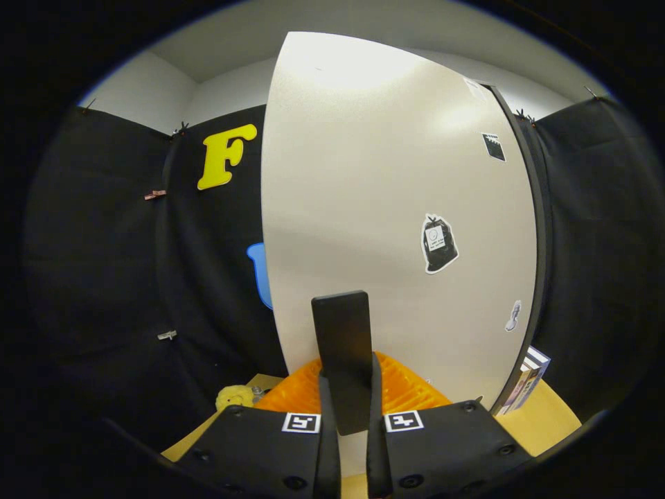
The spot at (242,129) appears at a camera distance of 77 cm.
Measured from the camera, the spot at (204,319) is 76 cm away.
The range from the camera to the spot at (461,229) is 20 cm.
Along the camera's viewing axis, the spot at (177,330) is 72 cm out.
From the spot at (242,129) to the spot at (460,235) it is 96 cm.
Between the spot at (491,278) and the spot at (461,229), the distance is 8 cm.
The distance from the camera to the spot at (460,235) is 20 cm.
The spot at (451,252) lies at a distance from the spot at (177,330) of about 100 cm.
